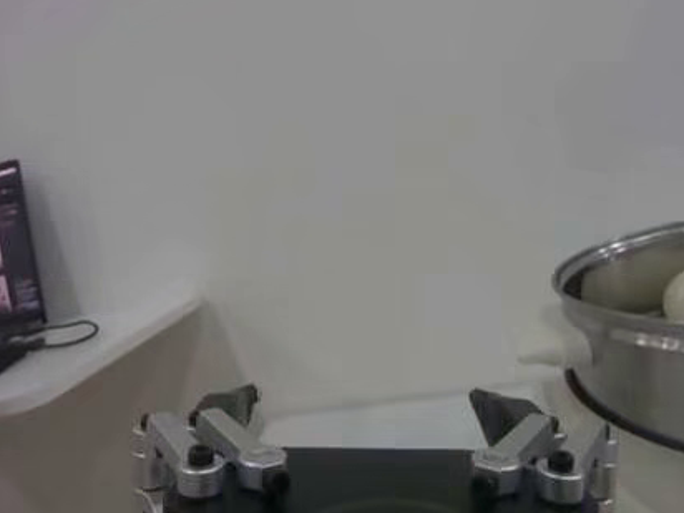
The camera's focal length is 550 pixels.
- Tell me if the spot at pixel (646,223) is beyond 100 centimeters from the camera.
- No.
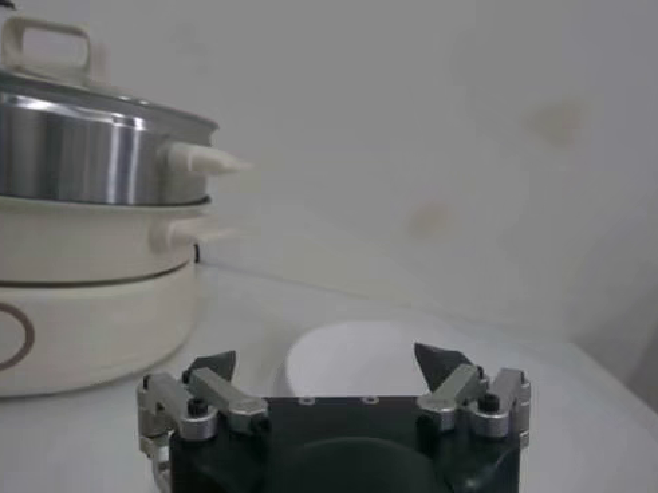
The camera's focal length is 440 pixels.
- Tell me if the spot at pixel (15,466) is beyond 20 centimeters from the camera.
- Yes.
